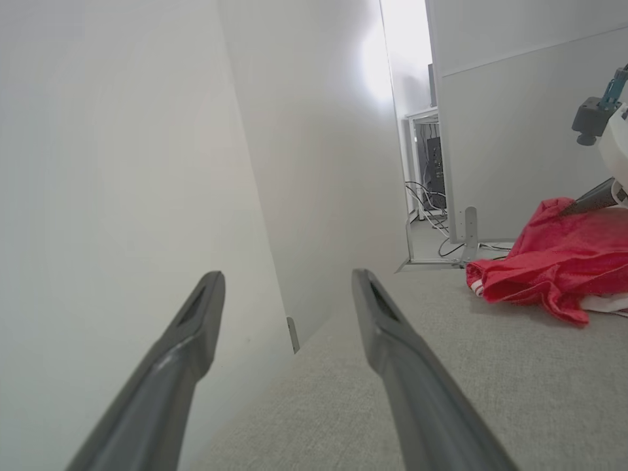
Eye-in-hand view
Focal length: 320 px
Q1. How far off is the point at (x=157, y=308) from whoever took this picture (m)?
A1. It's 0.335 meters away.

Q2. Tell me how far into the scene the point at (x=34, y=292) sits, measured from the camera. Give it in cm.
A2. 24.5 centimeters or so.

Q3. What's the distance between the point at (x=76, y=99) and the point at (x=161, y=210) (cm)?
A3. Best guess: 13.0 centimeters.

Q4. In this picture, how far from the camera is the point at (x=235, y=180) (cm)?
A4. The depth is 43.3 centimeters.

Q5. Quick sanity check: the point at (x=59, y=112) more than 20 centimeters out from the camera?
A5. Yes

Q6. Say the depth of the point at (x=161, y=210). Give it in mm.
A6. About 340 millimeters from the camera.

